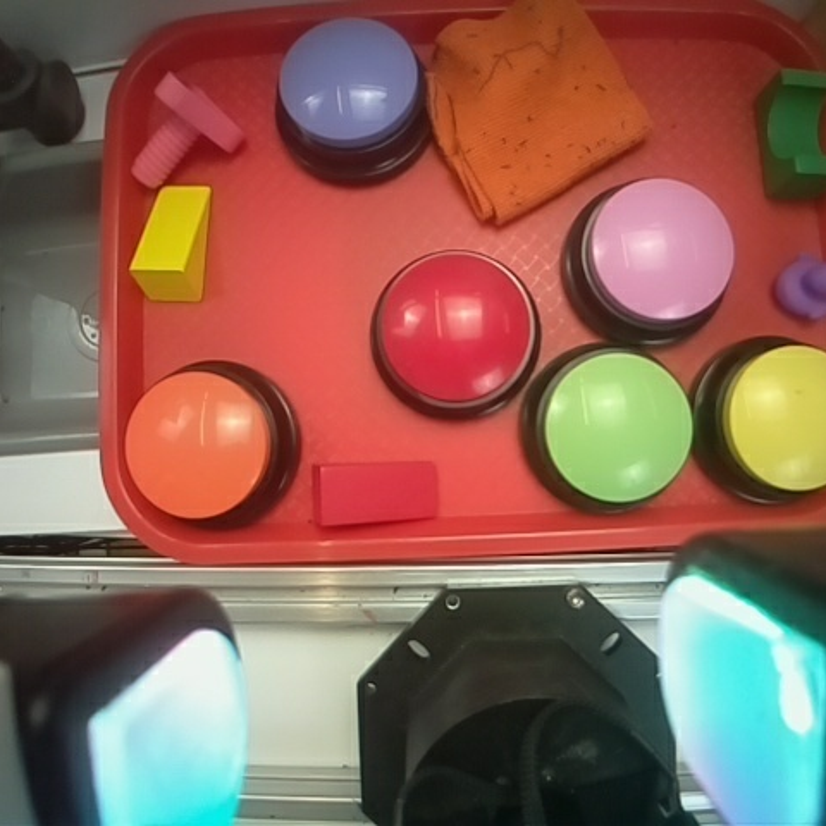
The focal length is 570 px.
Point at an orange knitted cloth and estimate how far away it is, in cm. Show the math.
Location: (532, 102)
Edges: (440, 147), (609, 48)
Size in the image = √((609 - 440)² + (147 - 48)²) = 196 px
Real size ≈ 10.4 cm
Distance = focal length × real size / size in the image = 570 × 10.4 / 196 = 30.2 cm
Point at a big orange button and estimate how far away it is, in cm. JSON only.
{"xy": [202, 444], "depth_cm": 27.3}
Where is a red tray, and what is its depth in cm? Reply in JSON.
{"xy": [308, 277], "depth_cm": 30.5}
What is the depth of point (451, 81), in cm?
28.5
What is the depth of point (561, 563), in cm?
29.5
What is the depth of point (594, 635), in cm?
26.5
